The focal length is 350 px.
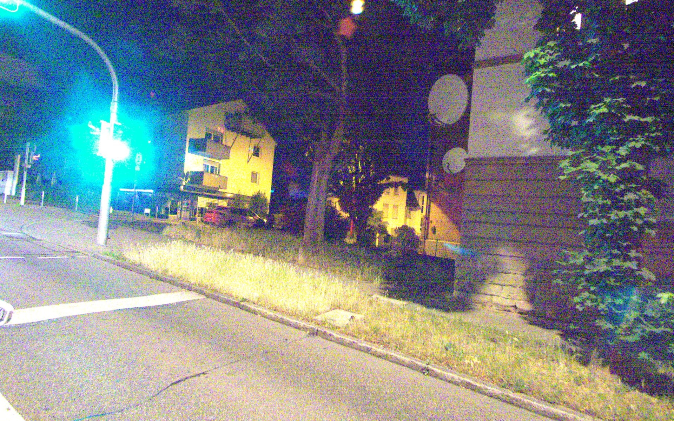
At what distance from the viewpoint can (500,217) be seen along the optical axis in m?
6.95

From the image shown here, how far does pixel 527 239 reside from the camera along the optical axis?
6681 millimetres

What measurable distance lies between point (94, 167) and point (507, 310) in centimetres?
4296

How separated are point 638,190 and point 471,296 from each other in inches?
149

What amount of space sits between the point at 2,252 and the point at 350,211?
55.8 ft

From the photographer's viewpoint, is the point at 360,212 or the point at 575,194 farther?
the point at 360,212

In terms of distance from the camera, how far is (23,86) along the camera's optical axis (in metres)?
19.5

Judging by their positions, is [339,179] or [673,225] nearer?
[673,225]

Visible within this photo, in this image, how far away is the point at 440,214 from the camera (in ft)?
70.4

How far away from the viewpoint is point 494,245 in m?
7.00

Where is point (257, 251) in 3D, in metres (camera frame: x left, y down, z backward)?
(2.59, 0.95, -11.02)

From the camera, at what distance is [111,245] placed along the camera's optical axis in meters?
9.54

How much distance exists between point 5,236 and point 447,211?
63.5 feet

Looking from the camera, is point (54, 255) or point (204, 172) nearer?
point (54, 255)

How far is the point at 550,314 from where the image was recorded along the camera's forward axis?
6375 millimetres

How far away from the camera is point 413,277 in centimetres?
964

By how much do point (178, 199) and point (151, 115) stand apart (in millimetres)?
7670

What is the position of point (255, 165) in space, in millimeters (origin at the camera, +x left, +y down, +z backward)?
(8686, -5429, -36081)

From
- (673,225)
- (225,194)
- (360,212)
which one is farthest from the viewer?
(225,194)

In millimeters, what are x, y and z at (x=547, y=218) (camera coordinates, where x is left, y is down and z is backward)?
(-3952, -26, -6543)

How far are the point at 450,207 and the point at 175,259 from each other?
55.6ft

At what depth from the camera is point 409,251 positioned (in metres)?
14.1

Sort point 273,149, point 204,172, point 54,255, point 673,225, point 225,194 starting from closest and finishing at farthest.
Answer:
point 673,225, point 54,255, point 204,172, point 225,194, point 273,149
